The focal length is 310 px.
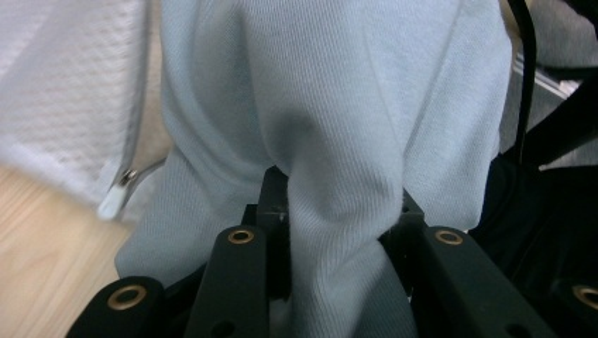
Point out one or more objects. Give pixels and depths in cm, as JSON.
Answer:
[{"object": "garment", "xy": [332, 106], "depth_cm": 7.5}]

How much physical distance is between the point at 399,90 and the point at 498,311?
0.223ft

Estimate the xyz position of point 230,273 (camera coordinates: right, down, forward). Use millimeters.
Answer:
(-14, 21, 62)

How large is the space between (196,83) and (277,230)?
69 mm

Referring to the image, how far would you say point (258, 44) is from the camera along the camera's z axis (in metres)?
0.083

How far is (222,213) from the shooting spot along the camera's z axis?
13.4 cm

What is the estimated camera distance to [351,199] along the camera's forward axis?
0.239 feet

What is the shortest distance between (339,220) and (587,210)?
1.289ft

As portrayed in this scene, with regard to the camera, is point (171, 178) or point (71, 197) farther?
point (71, 197)

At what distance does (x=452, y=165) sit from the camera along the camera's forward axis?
0.429 feet

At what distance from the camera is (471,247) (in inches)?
2.77

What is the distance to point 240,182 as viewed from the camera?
13.4 cm

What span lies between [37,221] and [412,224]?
0.700ft

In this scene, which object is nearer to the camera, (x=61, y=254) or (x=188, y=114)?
(x=188, y=114)

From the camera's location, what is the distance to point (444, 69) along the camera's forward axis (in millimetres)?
126

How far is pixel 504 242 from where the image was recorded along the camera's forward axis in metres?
0.319

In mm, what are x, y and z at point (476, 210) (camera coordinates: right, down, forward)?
(81, 19, 139)

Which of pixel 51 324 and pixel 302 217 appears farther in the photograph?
pixel 51 324
